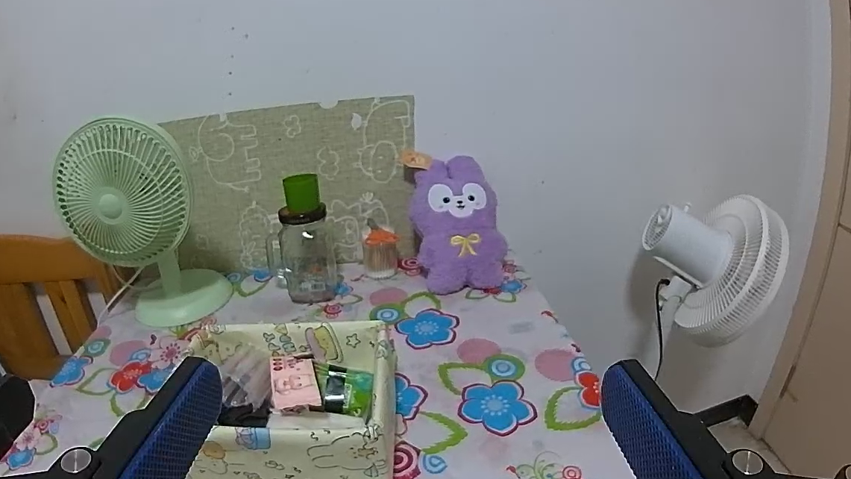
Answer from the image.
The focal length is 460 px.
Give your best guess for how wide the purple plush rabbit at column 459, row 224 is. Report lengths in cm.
12.8 centimetres or so.

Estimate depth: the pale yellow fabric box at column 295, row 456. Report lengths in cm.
The depth is 30.4 centimetres.

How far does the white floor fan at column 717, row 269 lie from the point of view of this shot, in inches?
The white floor fan at column 717, row 269 sits about 26.5 inches away.

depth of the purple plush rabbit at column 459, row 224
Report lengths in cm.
The purple plush rabbit at column 459, row 224 sits about 68.4 centimetres away.

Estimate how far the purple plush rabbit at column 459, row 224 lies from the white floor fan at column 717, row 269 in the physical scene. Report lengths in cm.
It comes to 46.9 centimetres.

